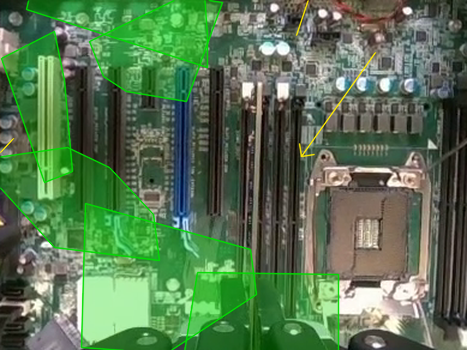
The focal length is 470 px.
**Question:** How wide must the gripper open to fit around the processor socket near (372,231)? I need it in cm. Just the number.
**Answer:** 7.7

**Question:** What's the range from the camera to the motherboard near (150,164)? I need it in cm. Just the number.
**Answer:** 29.2

